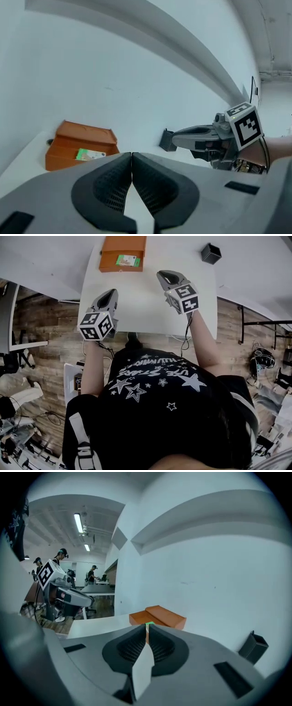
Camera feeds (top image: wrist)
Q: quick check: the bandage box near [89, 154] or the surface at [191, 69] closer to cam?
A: The bandage box near [89, 154] is in front.
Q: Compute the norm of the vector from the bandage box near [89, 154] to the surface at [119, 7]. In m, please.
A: Roughly 0.748 m in a straight line.
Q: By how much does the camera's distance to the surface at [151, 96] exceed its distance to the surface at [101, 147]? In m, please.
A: About 0.228 m further away.
